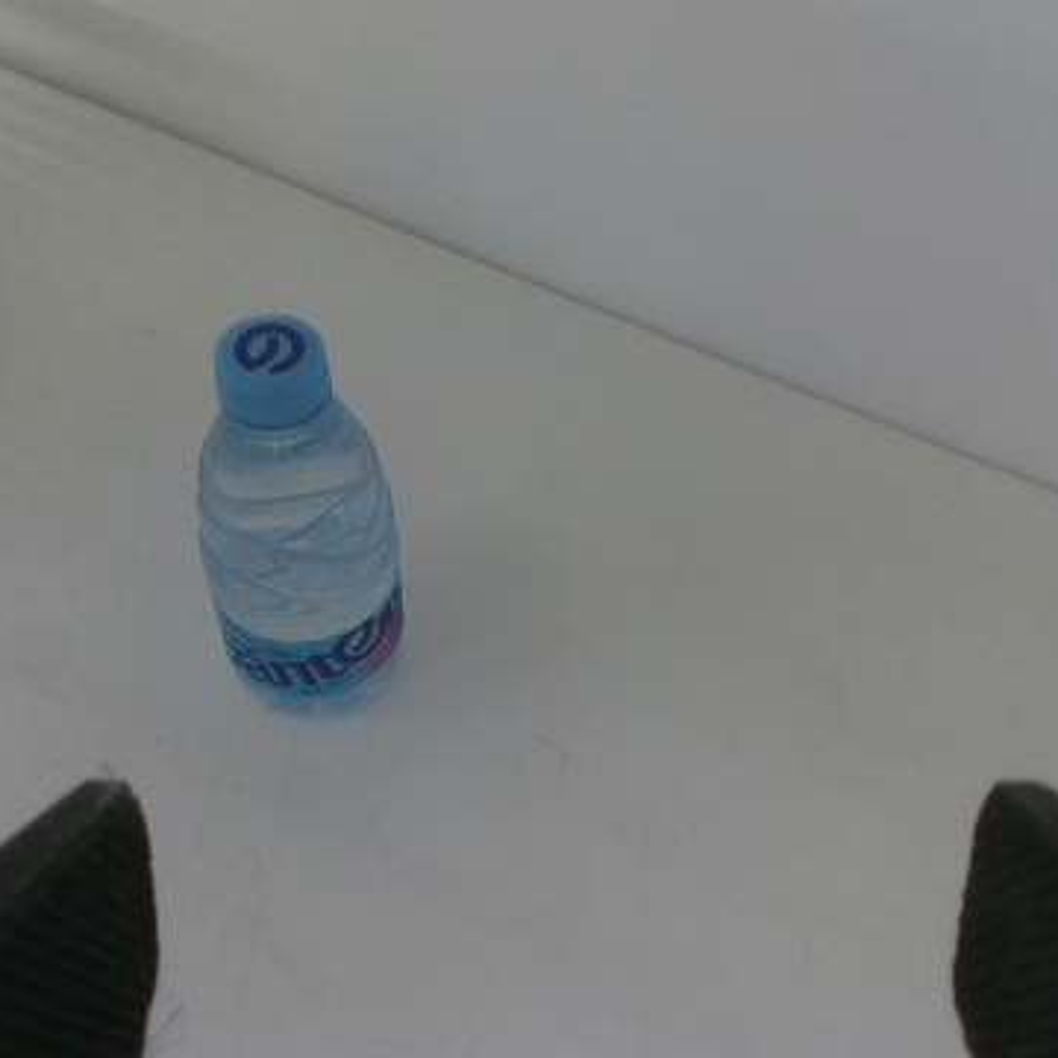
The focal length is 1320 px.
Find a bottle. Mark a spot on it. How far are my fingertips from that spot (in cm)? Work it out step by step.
Where the fingertips would meet: at (547, 894), depth ≈ 11.9 cm
Bottle: at (298, 539), depth ≈ 40.5 cm
Ahead = object depth − fingertip depth = 40.5 − 11.9 = 28.6 cm
Right of the fingertips ≈ -5.8 cm
Down from the fingertips ≈ -3.1 cm
Total distance = √(ahead² + right² + down²) = √(28.6² + (-5.8)² + (-3.1)²) = 29.3 cm
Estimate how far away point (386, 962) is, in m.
0.43
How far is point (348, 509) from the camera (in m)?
0.41
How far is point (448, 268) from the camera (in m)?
0.64
